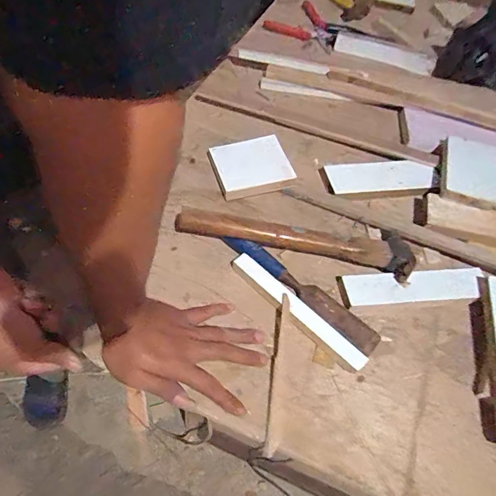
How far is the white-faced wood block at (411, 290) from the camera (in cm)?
52.6
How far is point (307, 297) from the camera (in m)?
0.506
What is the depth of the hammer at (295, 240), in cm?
55.6
